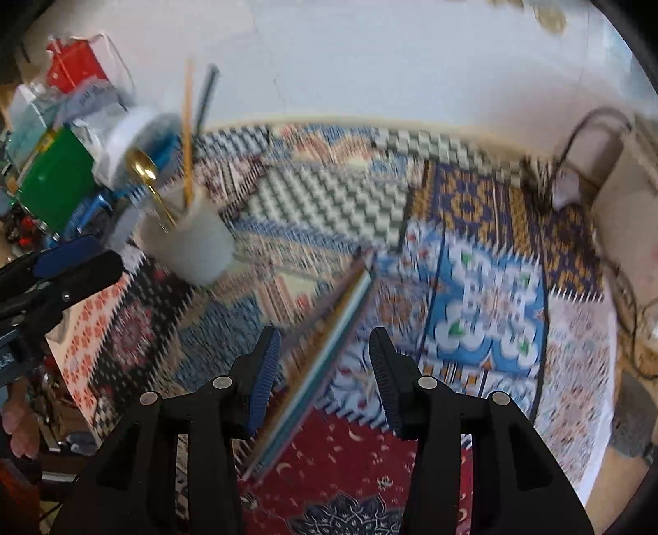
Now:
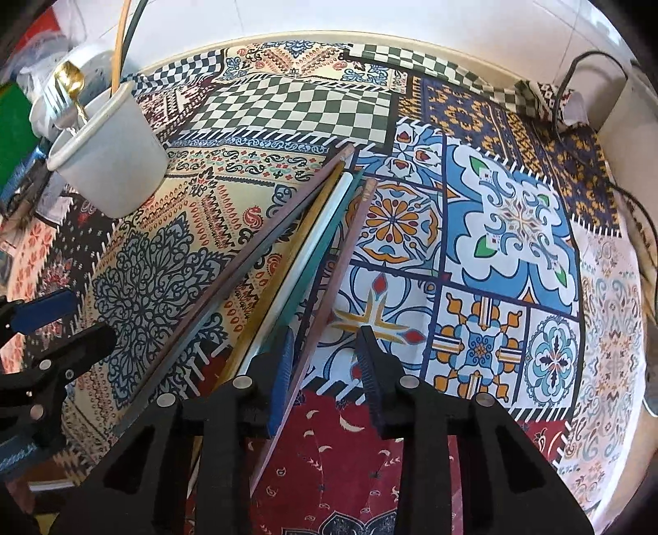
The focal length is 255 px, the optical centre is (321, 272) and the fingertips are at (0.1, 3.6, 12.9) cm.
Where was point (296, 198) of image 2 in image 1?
[333, 293]
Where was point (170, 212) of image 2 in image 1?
[242, 290]
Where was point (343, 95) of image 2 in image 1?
[369, 195]
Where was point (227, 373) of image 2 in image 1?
[285, 404]
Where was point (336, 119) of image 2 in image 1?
[362, 221]
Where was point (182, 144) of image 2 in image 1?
[245, 230]
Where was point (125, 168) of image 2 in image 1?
[204, 251]
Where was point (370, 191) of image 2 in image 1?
[382, 287]
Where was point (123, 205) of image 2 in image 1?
[201, 277]
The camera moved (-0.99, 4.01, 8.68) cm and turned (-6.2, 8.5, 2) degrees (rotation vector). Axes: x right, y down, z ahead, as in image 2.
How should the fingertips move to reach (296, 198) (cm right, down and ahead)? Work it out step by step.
Same point in image 1: (333, 293)
Lens distortion: small
Without the rotation = (333, 293) rotated by (6.2, -8.5, -2) degrees = (295, 266)
Parallax in y = 266 - 198 = 68 px
Pixels from centre = 266 - 272 = -6 px
Depth = (focal length × move down - pixels from centre × move ahead) / parallax = (255 × 4.01 - (-6) × 8.68) / 68 = (1022.55 - (-52.08)) / 68 = 1074.63 / 68 = 15.8 cm
Right of the camera ≈ -1.6 cm
Down from the camera ≈ -4.7 cm
Offset = (right, down, depth) - fingertips = (-1.6, -4.7, 15.8) - (0.1, 3.6, 12.9) = (-1.7, -8.3, 2.9) cm
Is that point where the fingertips would close? no
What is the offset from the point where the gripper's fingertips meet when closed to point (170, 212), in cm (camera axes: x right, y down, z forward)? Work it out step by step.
Same point in image 1: (242, 290)
Lens distortion: too large to triangulate
Estimated depth ≈ 16.2 cm
Right of the camera ≈ -11.3 cm
Down from the camera ≈ -4.4 cm
Offset = (right, down, depth) - fingertips = (-11.3, -4.4, 16.2) - (0.1, 3.6, 12.9) = (-11.4, -8.0, 3.3) cm
Is that point where the fingertips would close? no
